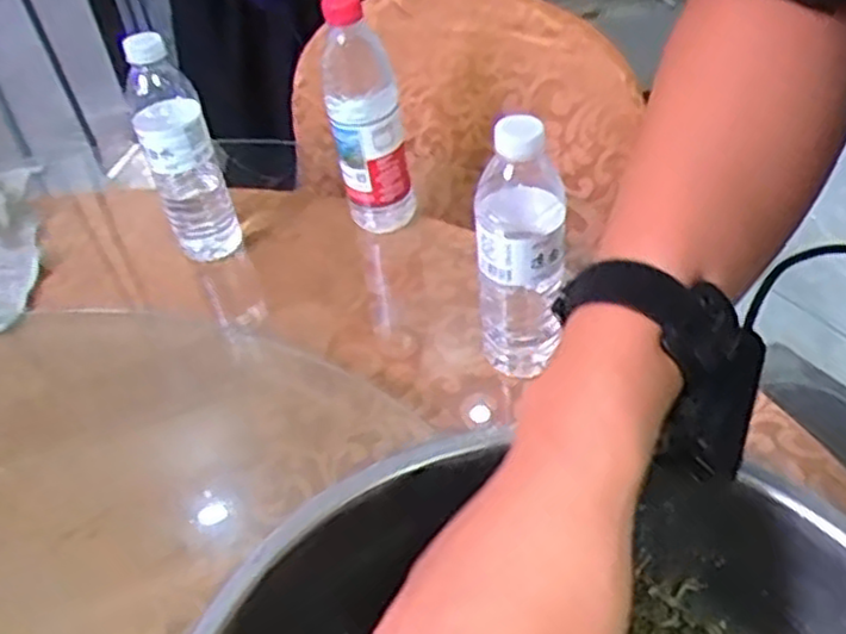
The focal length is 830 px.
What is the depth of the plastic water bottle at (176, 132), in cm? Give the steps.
Endpoints: (139, 32), (214, 261)
Actual span ≈ 22.0 cm
Apparent span = √((214 - 139)² + (261 - 32)²) = 241 px
Depth = focal length × actual span / apparent span = 830 × 22.0 / 241 = 75.8 cm
